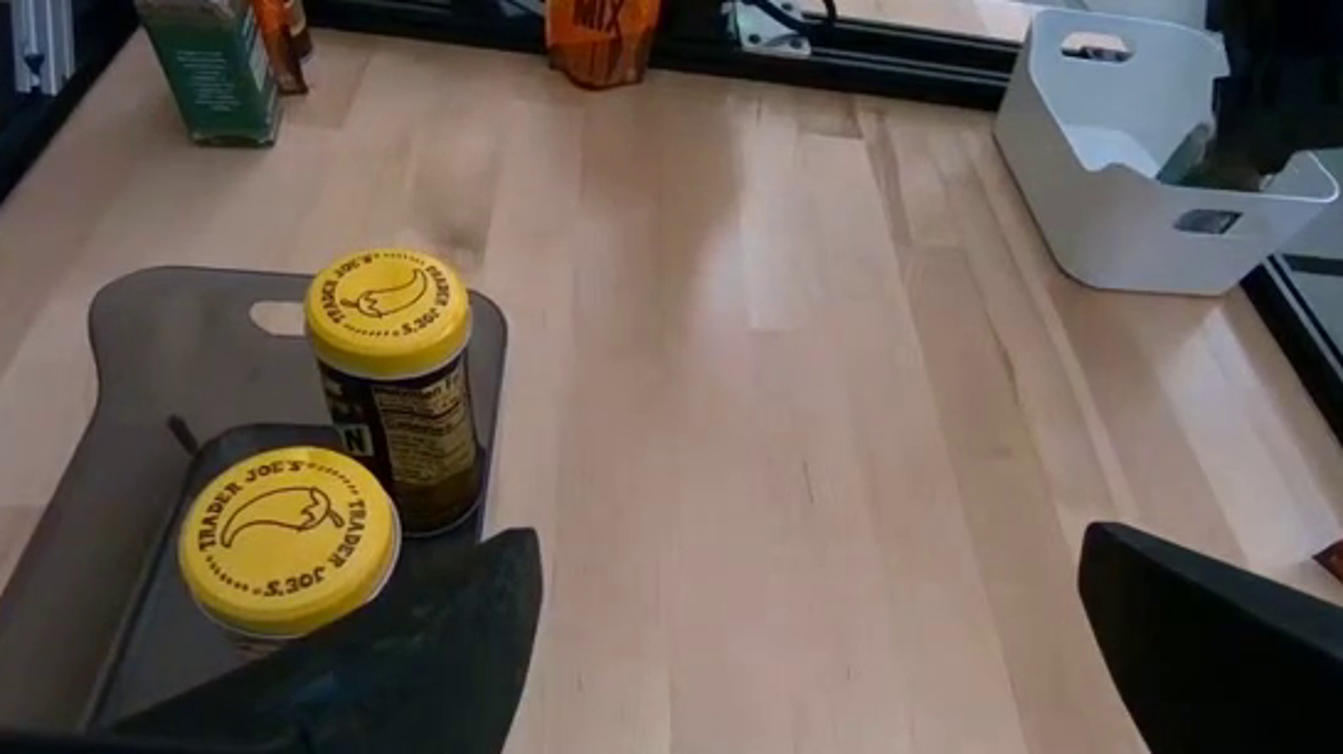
<question>If the robot collected items in top-down order as shown in the photo, which of the yellow lid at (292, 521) or the yellow-lidded spice jar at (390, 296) would be collected later?</question>
<answer>The yellow lid</answer>
<question>As a diptych made by cutting this image in two, which panel omits the yellow-lidded spice jar, right or left?</question>
<answer>Right</answer>
<question>Someone directly in front of the camera, looking back at it, wants to face the yellow-lidded spice jar. Should they turn left or right?</question>
<answer>Right</answer>
<question>If a horizontal line swept down the image from its top edge, which would it touch first, the yellow-lidded spice jar or the yellow lid?</question>
<answer>The yellow-lidded spice jar</answer>
